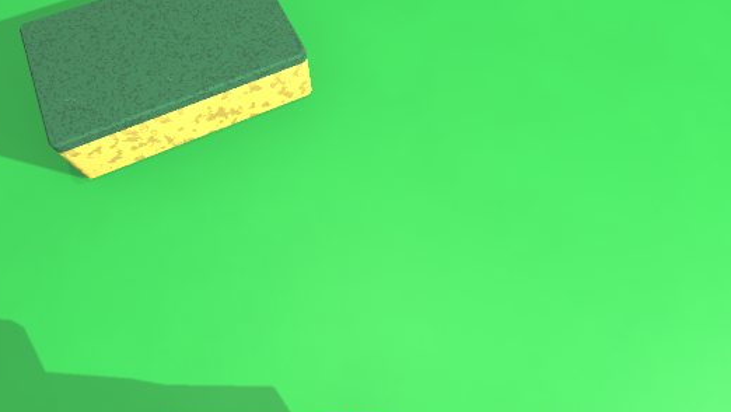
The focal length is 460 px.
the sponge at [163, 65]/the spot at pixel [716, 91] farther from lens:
spot at pixel [716, 91]
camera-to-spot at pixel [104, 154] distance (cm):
20.1
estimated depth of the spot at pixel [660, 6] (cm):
26.3
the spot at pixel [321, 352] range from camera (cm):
18.3
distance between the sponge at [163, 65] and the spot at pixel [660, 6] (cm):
26.7
